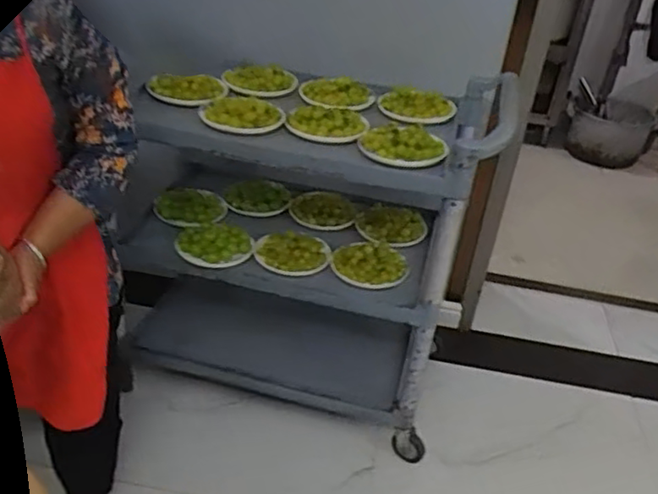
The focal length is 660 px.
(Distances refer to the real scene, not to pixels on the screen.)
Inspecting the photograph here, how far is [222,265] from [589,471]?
1.169 meters

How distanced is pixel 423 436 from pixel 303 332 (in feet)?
1.497

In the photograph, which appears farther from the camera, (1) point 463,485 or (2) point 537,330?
(2) point 537,330

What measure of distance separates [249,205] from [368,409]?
0.655 metres

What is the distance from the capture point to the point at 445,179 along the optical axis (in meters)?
1.356

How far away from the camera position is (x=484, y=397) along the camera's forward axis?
2.043 meters

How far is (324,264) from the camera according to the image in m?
1.651

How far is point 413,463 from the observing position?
5.886 feet

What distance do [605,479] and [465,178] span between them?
104.3cm

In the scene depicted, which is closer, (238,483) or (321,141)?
(321,141)

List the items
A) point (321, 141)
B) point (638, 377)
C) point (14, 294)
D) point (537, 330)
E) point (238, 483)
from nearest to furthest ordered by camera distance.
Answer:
1. point (14, 294)
2. point (321, 141)
3. point (238, 483)
4. point (638, 377)
5. point (537, 330)

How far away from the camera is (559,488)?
178.2cm

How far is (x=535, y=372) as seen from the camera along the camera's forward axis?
85.02 inches

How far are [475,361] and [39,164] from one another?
1.591m

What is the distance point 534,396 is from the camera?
2.067 metres

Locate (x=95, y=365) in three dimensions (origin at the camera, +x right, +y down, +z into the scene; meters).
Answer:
(-0.399, 0.203, 1.123)

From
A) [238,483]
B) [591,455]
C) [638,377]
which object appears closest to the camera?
[238,483]

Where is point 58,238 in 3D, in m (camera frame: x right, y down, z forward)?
(-0.435, -0.013, 1.055)

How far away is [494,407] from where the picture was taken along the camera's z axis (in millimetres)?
2007

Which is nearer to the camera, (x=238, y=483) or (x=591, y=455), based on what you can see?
(x=238, y=483)

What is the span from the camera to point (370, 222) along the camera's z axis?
6.088ft

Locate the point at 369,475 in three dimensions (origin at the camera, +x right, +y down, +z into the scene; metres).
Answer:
(0.110, 0.625, 1.793)

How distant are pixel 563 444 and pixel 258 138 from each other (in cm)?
124.6
